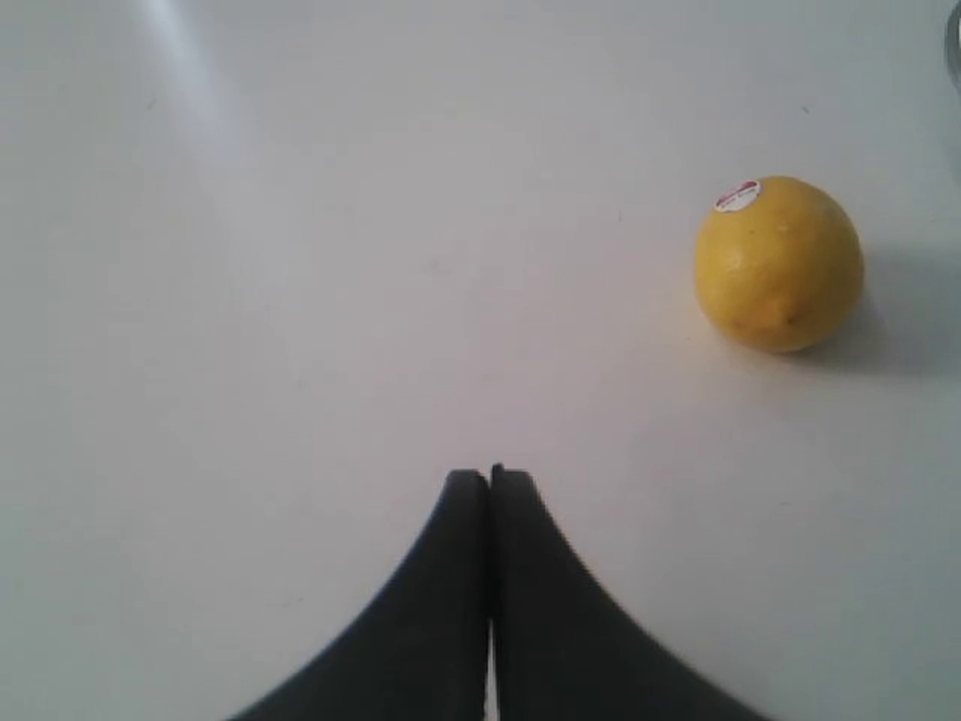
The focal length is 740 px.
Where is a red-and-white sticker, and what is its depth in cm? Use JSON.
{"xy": [739, 199], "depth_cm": 25.5}
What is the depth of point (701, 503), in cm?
23.5
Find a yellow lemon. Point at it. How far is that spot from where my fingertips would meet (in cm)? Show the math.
Where the fingertips would meet: pixel (488, 524), depth ≈ 12.0 cm
Yellow lemon: pixel (778, 274), depth ≈ 23.7 cm
Forward = object depth − fingertip depth = 23.7 − 12.0 = 11.7 cm
Right of the fingertips ≈ 9.4 cm
Down from the fingertips ≈ -4.9 cm
Straight-line distance = √(forward² + right² + down²) = √(11.7² + 9.4² + (-4.9)²) = 15.8 cm
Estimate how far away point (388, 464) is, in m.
0.256
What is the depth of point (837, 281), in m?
0.239
